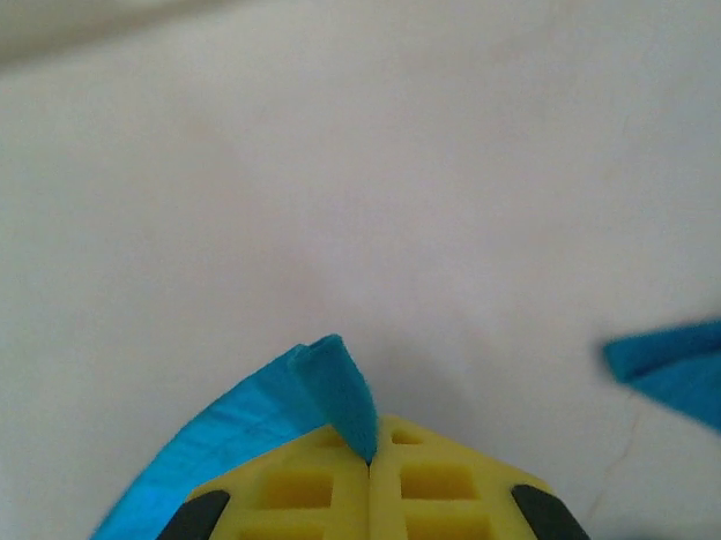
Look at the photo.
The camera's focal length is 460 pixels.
Find the depth of the spot at pixel (685, 27).

23.8 cm

What's the distance to the spot at pixel (710, 145) from the camera position?

22.7 cm

Give an estimate of the distance between the spot at pixel (710, 145) and the spot at pixel (322, 147).

20.0 cm

Between the spot at pixel (409, 89) and the spot at pixel (581, 490), which is nearer the lens?

the spot at pixel (581, 490)

How far back from the lens is the spot at pixel (322, 147)?

25.6 cm

